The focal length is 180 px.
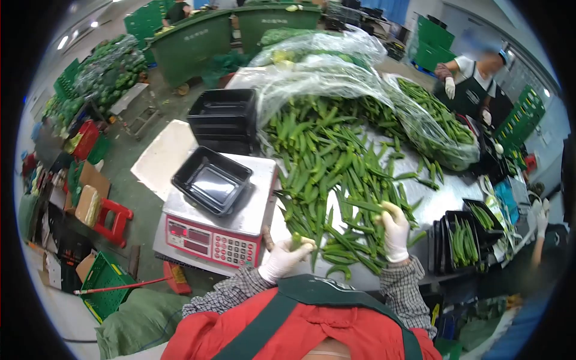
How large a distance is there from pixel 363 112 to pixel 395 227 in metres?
0.618

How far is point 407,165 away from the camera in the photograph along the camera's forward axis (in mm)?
674

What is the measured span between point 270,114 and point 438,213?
76.8 cm

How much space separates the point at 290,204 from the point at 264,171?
0.409 feet

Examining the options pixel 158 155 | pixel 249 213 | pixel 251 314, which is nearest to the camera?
pixel 251 314

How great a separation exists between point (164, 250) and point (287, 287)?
0.461 metres

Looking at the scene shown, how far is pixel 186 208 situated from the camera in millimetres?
426

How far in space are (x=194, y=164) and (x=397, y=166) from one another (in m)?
0.728

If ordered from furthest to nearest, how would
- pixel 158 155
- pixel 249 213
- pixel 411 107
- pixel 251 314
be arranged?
pixel 158 155
pixel 411 107
pixel 249 213
pixel 251 314

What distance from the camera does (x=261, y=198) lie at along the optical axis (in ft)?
1.501

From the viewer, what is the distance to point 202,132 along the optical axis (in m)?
0.526

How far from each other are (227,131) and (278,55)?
4.793ft

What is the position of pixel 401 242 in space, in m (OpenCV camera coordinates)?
(0.228, 0.131, 0.328)

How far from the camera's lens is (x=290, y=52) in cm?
147.2

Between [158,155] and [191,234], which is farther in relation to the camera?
[158,155]

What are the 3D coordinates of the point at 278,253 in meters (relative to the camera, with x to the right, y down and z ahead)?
(-0.033, 0.146, 0.351)

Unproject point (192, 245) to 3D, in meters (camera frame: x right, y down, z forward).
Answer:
(-0.291, 0.182, 0.440)

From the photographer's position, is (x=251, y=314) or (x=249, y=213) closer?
(x=251, y=314)

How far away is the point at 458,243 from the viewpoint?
35.1 cm

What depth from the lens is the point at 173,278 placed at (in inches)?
40.84

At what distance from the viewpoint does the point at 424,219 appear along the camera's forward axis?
56.3 cm

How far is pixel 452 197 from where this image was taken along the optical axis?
2.034 ft

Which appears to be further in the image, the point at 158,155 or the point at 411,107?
the point at 158,155
